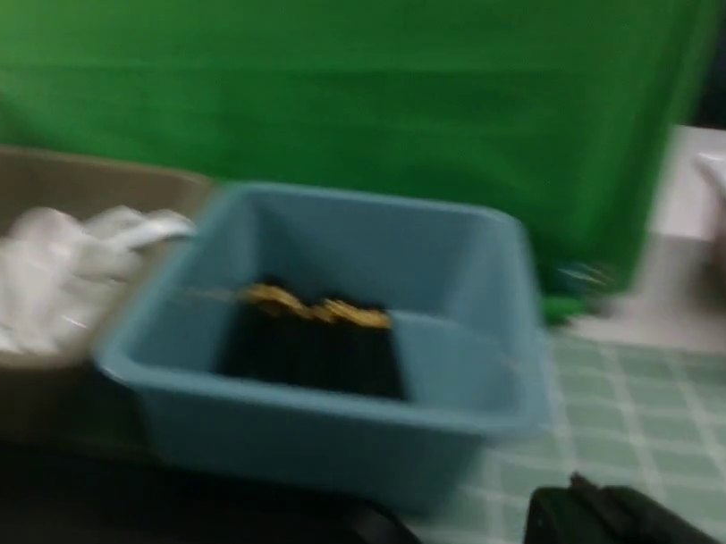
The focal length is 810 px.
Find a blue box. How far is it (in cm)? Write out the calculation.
Position in the image: (326, 447)
Endpoints: (138, 295), (550, 384)
Size in pixels = √((550 − 138)² + (384 − 295)²) = 422 px
Real size ≈ 22.9 cm
Depth = focal length × real size / size in pixels = 810 × 22.9 / 422 = 44.0 cm
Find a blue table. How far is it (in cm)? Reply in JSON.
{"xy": [683, 429], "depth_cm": 53.0}
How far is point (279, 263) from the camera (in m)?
0.66
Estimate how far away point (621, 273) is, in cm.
64.4
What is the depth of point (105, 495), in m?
0.44
